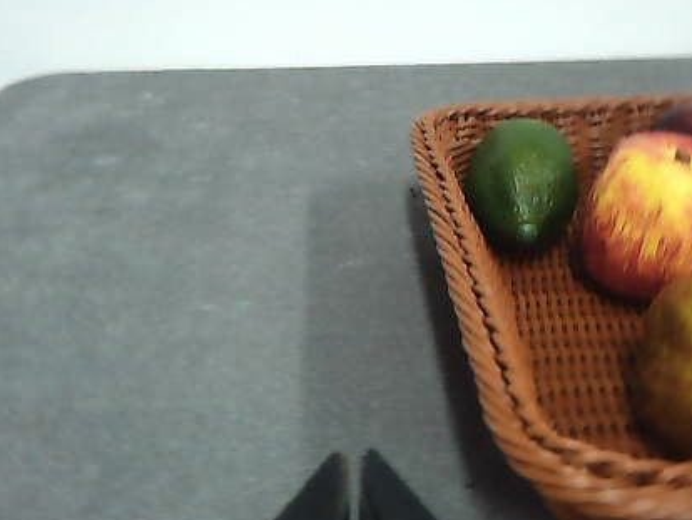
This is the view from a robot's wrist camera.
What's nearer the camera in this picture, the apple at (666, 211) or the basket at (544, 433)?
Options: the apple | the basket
the basket

